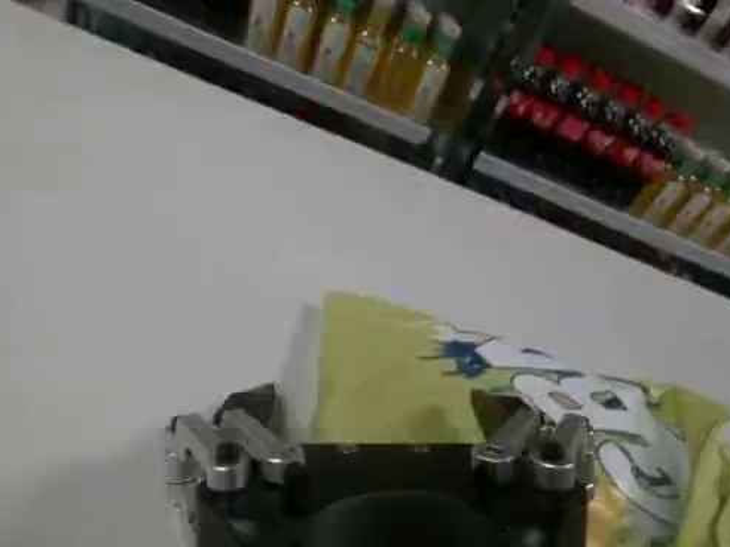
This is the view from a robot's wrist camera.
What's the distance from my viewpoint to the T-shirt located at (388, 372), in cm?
approximately 25.9 cm
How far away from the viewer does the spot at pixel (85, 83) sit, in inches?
approximately 15.9 in
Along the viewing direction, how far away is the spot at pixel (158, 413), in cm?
approximately 19.6 cm
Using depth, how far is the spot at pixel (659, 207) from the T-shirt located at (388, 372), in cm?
approximately 117.2 cm
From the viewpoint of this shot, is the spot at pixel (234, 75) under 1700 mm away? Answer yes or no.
yes
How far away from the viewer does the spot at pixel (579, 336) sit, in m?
approximately 0.419 m
